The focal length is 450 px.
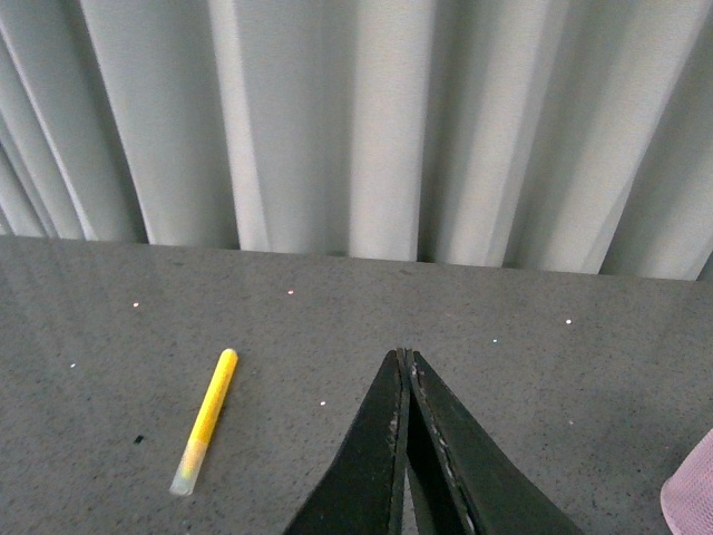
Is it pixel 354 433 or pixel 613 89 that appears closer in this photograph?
pixel 354 433

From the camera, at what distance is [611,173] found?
486 mm

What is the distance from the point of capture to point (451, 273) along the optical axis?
57.1cm

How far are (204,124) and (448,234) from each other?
330 mm

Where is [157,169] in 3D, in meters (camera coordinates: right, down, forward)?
(-0.236, -0.124, 0.527)

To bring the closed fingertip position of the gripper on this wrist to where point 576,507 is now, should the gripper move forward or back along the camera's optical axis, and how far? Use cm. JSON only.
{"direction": "forward", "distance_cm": 21.4}

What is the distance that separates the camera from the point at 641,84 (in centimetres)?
43.3

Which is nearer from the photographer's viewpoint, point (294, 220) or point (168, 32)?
point (168, 32)

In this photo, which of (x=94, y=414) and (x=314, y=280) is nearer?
(x=94, y=414)

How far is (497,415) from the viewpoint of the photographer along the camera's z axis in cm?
38.1

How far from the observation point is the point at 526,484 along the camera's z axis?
63 millimetres

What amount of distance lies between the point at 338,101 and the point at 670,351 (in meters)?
0.445

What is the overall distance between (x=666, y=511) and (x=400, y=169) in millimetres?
388

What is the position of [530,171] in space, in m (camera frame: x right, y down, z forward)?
(0.208, -0.123, 0.527)

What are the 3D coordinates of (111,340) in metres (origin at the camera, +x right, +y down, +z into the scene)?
(-0.243, 0.066, 0.440)

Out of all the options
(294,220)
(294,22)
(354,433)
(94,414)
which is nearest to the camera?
(354,433)

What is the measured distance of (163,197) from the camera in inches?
21.68

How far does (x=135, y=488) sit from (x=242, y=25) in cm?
40.6

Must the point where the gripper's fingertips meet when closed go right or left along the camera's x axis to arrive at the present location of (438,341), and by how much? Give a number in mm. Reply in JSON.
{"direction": "right", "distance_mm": 76}

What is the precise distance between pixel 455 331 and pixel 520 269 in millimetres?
177

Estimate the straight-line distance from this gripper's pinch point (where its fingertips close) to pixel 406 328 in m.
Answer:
0.375

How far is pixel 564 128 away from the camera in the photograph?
0.501 metres

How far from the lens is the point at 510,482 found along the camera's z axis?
6.3 cm

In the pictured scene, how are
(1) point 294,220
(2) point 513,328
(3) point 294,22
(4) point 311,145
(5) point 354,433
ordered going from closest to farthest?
(5) point 354,433 → (3) point 294,22 → (2) point 513,328 → (4) point 311,145 → (1) point 294,220

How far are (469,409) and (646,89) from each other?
0.356m

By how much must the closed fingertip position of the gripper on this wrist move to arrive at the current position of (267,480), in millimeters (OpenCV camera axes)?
(-73, 129, 220)

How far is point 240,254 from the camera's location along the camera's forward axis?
591 mm
